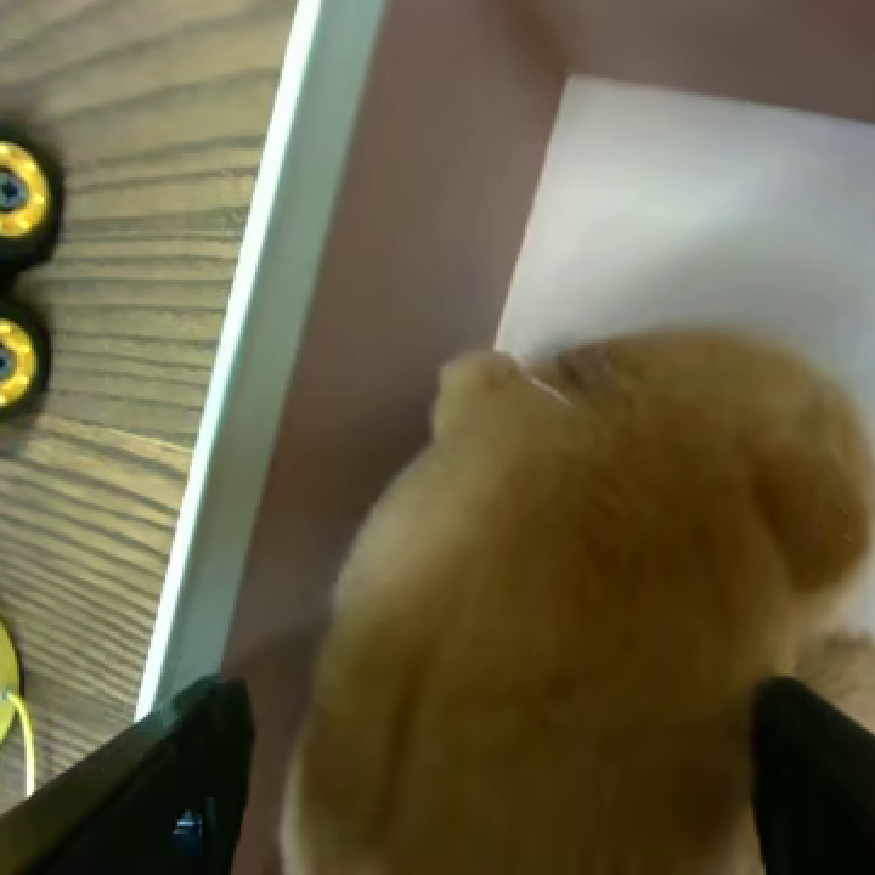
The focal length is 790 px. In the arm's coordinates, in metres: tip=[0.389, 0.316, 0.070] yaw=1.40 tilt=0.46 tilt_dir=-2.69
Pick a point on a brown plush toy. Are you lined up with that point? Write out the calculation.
Brown plush toy: at (616, 584)
Where the gripper would land: (484, 723)
Gap right in the image ≈ 0.015 m
Gap up in the image ≈ 0.017 m
Image right, in the arm's axes = (cos(yaw), sin(yaw)) = (cos(1.40), sin(1.40)) = (0.170, 0.985)
Image up, in the arm's axes = (-sin(yaw), cos(yaw)) = (-0.985, 0.170)
Move = gap right × image right + gap up × image up = 0.015 × (0.170, 0.985) + 0.017 × (-0.985, 0.170) = (-0.014, 0.018) m
Goal = tip + move = (0.389, 0.316) + (-0.014, 0.018) = (0.375, 0.334) m
Length of the move = √((-0.014)² + 0.018²) = 0.023 m
Lined up (within 0.02 m)? 0.023 ≥ 0.02, so no
